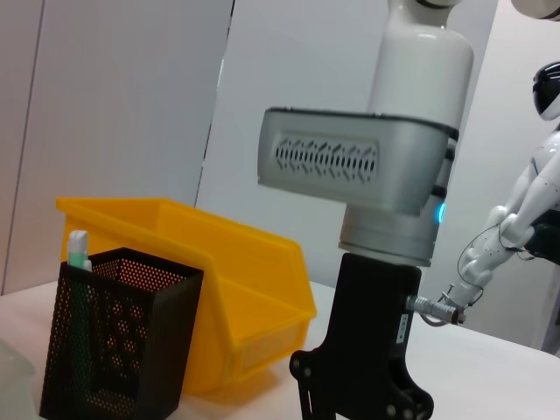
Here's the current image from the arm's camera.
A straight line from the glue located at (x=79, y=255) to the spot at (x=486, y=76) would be 237.6 cm long.
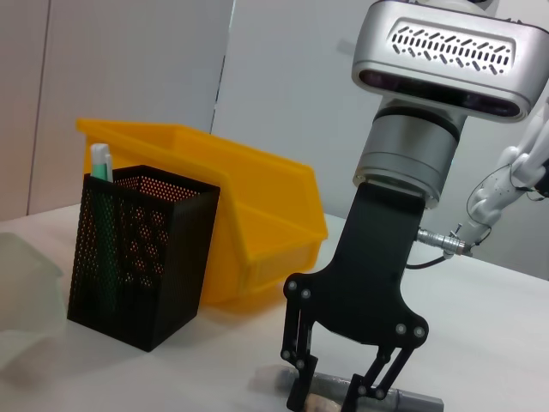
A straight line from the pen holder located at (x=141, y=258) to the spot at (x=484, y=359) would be 31.3 cm long.
